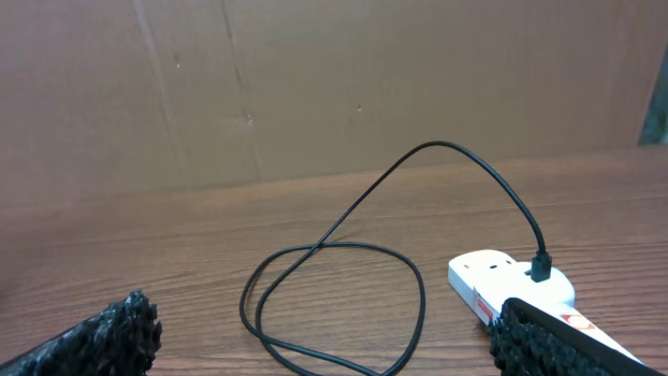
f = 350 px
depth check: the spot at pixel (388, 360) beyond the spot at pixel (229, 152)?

No

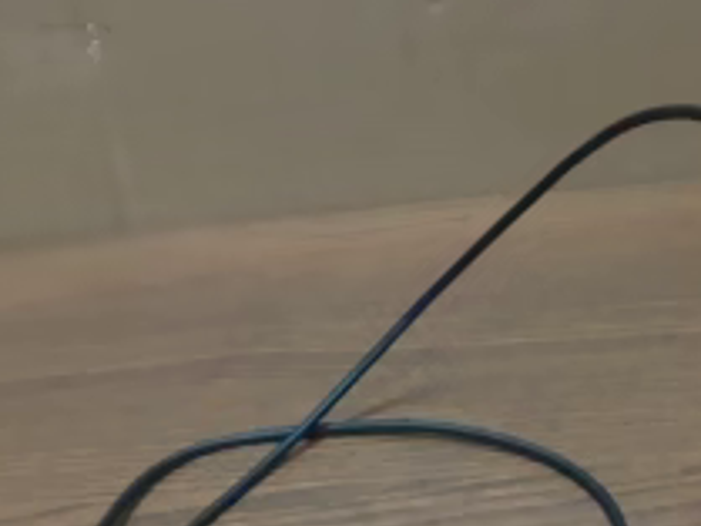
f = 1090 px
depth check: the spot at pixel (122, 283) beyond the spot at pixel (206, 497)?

Yes

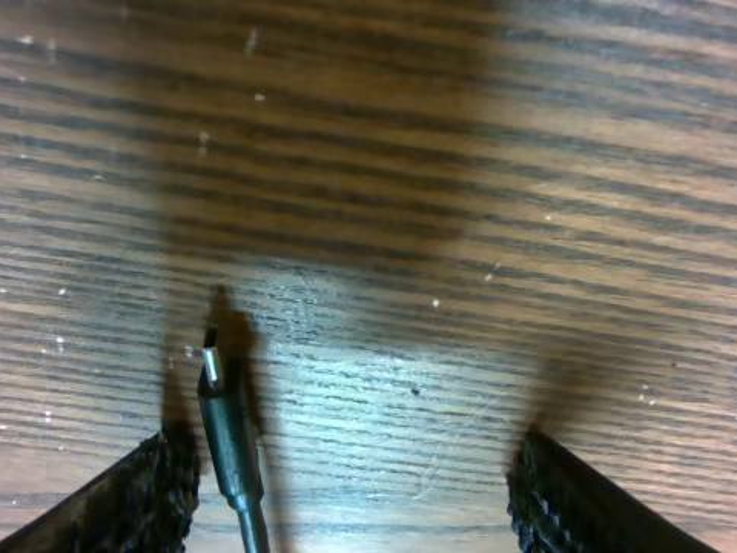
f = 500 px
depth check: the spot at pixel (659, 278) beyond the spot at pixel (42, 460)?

No

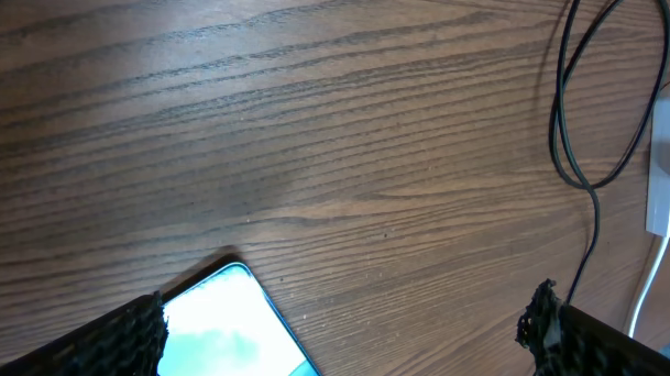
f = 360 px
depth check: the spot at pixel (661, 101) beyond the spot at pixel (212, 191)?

Yes

